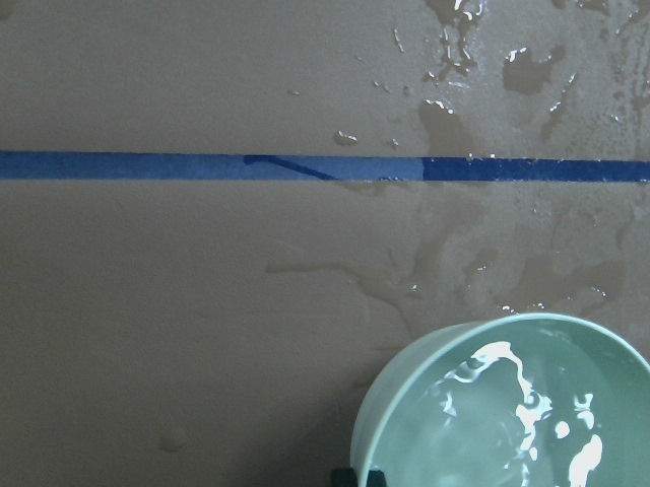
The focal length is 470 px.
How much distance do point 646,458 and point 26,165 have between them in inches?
10.25

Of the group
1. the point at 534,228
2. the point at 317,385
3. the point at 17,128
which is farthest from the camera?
the point at 534,228

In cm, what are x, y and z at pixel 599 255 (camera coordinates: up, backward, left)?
(-0.4, -21.9, -12.8)

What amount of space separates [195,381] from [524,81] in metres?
0.186

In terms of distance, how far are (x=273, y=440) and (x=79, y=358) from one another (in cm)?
7.9

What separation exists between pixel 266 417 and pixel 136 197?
9.7cm

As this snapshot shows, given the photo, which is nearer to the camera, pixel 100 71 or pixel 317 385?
pixel 100 71

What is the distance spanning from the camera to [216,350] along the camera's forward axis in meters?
0.180

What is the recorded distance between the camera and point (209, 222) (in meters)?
0.178

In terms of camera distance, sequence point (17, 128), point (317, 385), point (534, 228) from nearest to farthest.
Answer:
point (17, 128) → point (317, 385) → point (534, 228)

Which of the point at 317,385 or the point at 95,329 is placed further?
the point at 317,385

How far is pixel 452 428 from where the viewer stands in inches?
7.54

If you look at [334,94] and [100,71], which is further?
[334,94]

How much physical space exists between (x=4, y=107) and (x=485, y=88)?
0.184 m

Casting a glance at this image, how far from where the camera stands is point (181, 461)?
0.178m

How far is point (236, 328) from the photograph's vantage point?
7.14 inches

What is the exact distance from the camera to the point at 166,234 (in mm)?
174

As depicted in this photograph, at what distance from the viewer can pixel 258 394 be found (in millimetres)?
184

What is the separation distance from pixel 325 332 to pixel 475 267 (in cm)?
7.1

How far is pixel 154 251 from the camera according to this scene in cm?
17.3

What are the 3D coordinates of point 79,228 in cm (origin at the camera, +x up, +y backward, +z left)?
(0.6, -16.7, 8.7)

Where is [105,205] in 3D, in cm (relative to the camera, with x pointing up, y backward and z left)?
(1.5, -16.9, 7.9)

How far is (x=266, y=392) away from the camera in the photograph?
18.5 centimetres
